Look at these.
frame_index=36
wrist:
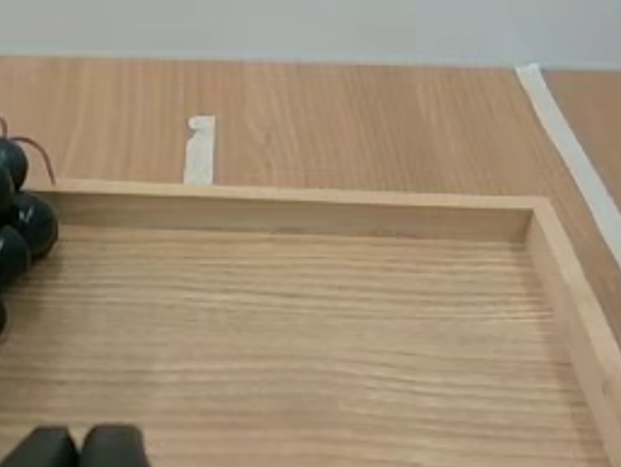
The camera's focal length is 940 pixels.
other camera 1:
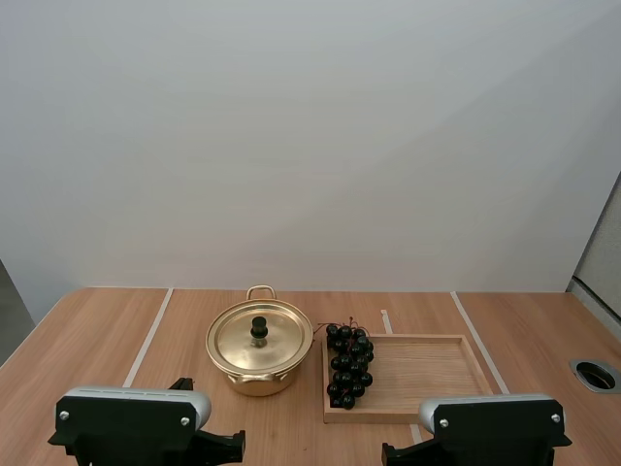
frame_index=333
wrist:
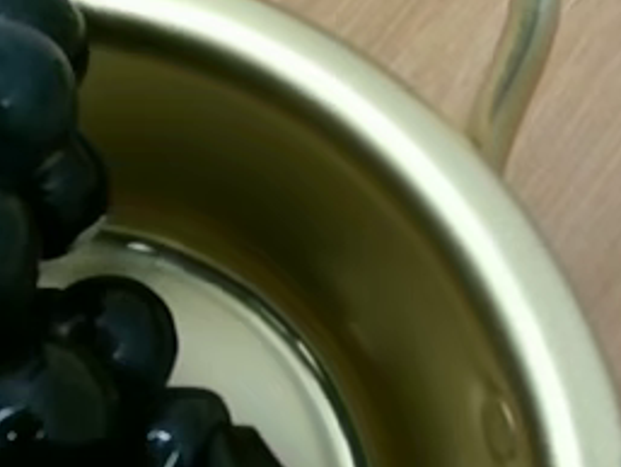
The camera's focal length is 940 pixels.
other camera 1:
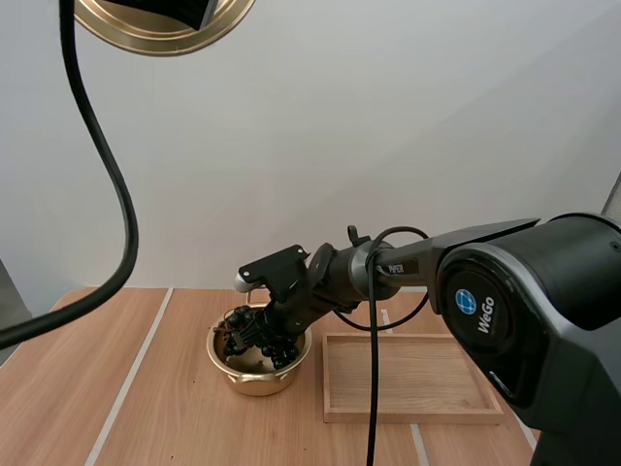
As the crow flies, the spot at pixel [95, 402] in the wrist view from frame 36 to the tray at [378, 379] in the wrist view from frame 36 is 3.4 inches.
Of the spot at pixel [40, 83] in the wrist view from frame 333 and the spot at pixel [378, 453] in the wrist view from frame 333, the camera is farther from the spot at pixel [378, 453] in the wrist view from frame 333.
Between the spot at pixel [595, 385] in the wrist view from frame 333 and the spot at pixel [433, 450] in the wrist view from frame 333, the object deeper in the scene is the spot at pixel [433, 450] in the wrist view from frame 333.
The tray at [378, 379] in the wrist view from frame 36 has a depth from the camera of 11.5 inches.
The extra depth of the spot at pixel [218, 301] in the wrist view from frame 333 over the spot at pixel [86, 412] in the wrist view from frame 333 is 3.4 inches.
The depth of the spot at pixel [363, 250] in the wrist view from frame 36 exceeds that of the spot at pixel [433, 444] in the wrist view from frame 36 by 2.7 inches.
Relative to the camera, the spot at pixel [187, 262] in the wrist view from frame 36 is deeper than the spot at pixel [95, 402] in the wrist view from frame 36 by 2.2 inches.
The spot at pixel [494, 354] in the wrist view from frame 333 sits 4.9 inches from the camera.
